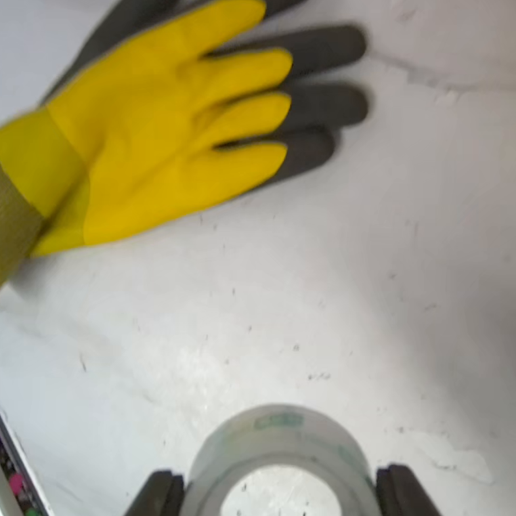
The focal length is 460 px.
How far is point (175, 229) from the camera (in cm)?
23.7
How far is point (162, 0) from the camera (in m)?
0.244
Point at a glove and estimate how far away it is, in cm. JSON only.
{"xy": [177, 119], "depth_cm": 22.2}
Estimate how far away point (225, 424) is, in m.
0.094
